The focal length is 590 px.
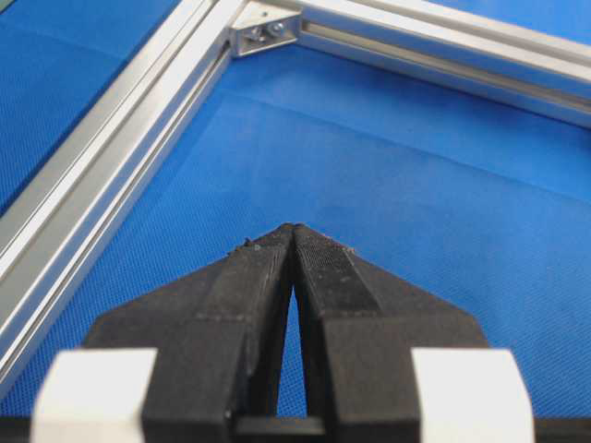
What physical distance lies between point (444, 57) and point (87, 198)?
0.189 metres

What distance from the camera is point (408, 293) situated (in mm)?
88

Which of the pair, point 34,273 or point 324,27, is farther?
point 324,27

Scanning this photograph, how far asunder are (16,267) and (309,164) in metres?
0.135

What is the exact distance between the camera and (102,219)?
0.242 m

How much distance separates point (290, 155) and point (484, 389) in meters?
0.223

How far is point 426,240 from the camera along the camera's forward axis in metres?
0.257

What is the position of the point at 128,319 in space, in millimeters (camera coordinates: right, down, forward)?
(-20, 13, 76)

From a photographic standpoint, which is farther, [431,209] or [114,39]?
[114,39]

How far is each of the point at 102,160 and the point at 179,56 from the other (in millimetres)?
71

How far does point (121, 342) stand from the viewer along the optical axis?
0.234ft

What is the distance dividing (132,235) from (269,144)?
0.079 m

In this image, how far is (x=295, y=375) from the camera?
218 mm

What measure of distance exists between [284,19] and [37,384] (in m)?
0.211

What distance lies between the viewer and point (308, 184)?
271 millimetres

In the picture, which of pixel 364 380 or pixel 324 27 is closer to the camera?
pixel 364 380

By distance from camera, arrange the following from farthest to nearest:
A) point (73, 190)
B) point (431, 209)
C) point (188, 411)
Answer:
point (431, 209)
point (73, 190)
point (188, 411)

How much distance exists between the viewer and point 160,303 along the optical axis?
8.4cm

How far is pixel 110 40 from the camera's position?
32.4 cm

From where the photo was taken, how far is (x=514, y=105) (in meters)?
0.304

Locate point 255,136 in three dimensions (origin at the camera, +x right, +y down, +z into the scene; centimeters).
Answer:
(-1.5, -4.0, 28.7)

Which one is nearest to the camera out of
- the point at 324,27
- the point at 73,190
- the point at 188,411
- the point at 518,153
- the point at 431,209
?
the point at 188,411

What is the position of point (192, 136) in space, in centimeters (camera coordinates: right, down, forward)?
(-4.5, -4.0, 28.5)
